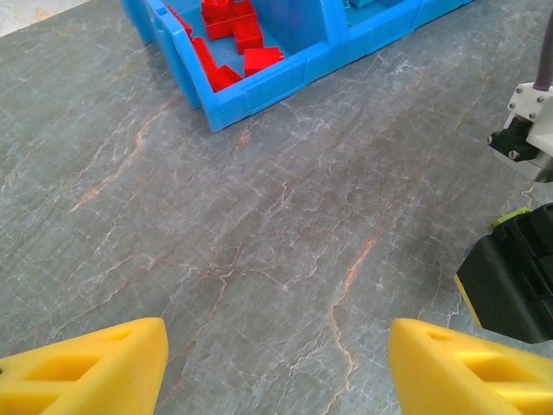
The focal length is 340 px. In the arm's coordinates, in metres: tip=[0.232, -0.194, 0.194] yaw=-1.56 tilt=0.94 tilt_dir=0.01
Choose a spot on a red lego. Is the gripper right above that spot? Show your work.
Red lego: pixel (248, 35)
Where the gripper would land: (280, 369)
Error right in the picture ~ -0.034 m
Error up in the picture ~ 0.355 m
Picture right, in the arm's axes = (cos(yaw), sin(yaw)) = (cos(-1.56), sin(-1.56)) = (0.011, -1.000)
Picture up, in the arm's axes = (-sin(yaw), cos(yaw)) = (1.000, 0.011)
Move = error right * picture right + error up * picture up = -0.034 * (0.011, -1.000) + 0.355 * (1.000, 0.011) = (0.355, 0.038) m
Target = tip + move = (0.232, -0.194) + (0.355, 0.038) = (0.587, -0.156) m
Length of the move = sqrt(0.355**2 + 0.038**2) = 0.357 m
Lined up (within 0.02 m)? 0.357 >= 0.02, so no
